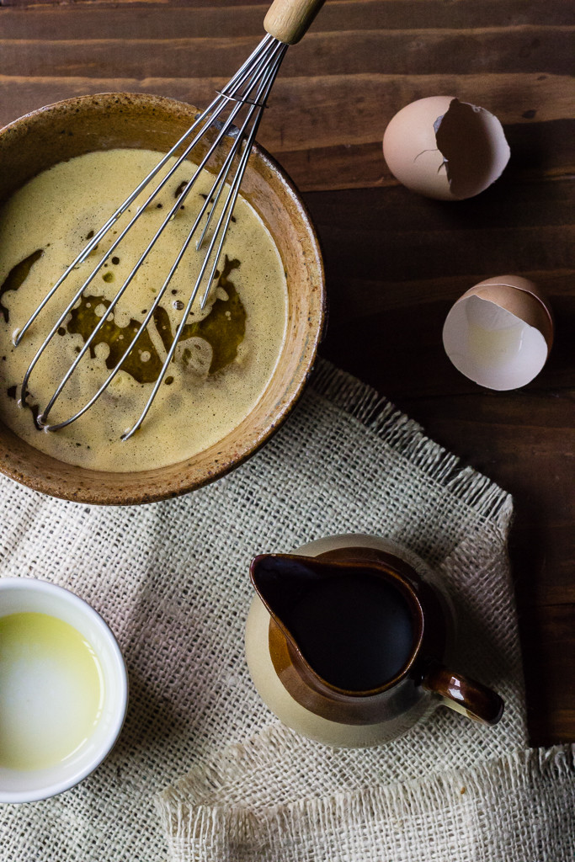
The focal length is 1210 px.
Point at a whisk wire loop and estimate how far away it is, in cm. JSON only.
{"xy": [256, 103], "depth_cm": 41.1}
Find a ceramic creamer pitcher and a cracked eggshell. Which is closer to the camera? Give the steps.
Ceramic creamer pitcher: at (356, 642), depth ≈ 45.9 cm
Cracked eggshell: at (444, 147), depth ≈ 50.9 cm
Compare the depths: 45.9 < 50.9
Closer: ceramic creamer pitcher
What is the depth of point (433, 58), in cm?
52.2
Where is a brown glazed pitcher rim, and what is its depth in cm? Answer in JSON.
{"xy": [355, 567], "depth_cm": 44.5}
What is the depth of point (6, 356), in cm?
48.1
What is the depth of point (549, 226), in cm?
52.2
